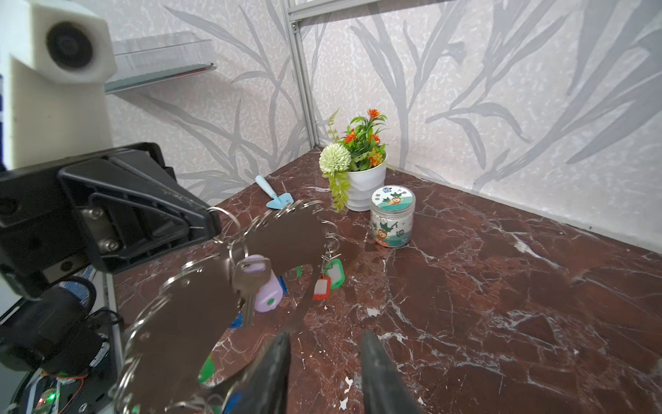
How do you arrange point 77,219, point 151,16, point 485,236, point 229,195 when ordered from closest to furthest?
point 77,219, point 485,236, point 151,16, point 229,195

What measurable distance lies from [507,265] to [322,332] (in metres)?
0.330

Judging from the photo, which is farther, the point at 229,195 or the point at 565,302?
the point at 229,195

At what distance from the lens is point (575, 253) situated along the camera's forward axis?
392 millimetres

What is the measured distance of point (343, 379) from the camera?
315mm

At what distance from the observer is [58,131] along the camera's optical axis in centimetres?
13.2

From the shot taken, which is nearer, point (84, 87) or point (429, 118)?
point (84, 87)

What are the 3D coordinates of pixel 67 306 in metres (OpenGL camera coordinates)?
(-0.373, -0.134, -0.340)

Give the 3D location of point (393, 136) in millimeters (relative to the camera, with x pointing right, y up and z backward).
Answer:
(209, 199, -680)

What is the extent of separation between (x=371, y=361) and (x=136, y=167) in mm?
162

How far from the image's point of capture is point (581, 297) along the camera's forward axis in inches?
13.36

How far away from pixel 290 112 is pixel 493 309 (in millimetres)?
788

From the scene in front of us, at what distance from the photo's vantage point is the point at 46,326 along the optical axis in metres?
0.309

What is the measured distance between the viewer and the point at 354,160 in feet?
1.587

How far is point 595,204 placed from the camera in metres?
0.428

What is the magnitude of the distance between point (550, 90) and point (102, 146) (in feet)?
2.028

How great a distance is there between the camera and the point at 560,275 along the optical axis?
1.209 ft
